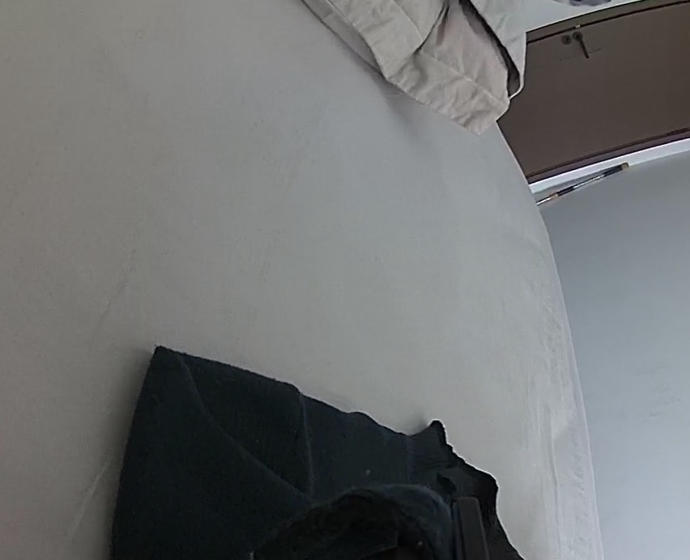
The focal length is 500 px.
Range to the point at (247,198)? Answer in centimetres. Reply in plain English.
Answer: I'd say 26.9 cm.
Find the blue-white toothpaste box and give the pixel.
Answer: This image doesn't seem to have a blue-white toothpaste box in it.
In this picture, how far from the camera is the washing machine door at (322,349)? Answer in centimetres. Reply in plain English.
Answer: The camera can't see the washing machine door from here.
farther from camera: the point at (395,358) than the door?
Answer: no
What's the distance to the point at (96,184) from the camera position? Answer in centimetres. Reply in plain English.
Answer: That's 18.7 cm.
